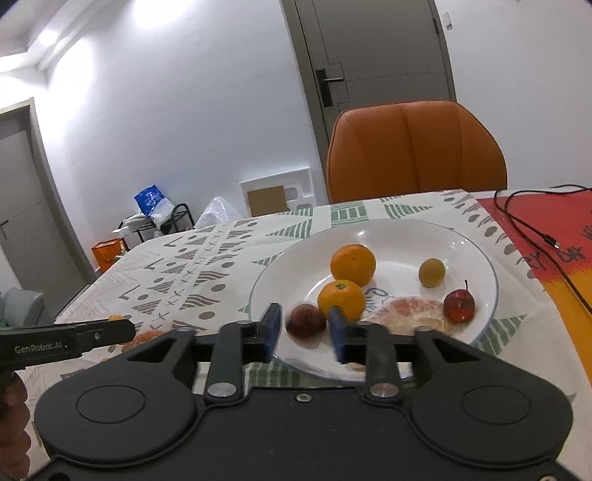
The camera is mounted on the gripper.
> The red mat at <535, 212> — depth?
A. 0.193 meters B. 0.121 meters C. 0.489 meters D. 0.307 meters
D
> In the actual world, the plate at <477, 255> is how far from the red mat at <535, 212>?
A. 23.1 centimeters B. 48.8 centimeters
A
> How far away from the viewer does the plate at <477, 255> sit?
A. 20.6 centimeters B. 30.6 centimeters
A
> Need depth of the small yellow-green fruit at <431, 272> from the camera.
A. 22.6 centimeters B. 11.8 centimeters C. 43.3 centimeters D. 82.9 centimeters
A
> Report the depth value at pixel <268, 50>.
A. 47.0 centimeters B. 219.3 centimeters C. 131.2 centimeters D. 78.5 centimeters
C
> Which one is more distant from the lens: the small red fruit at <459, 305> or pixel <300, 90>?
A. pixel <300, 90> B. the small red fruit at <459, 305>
A
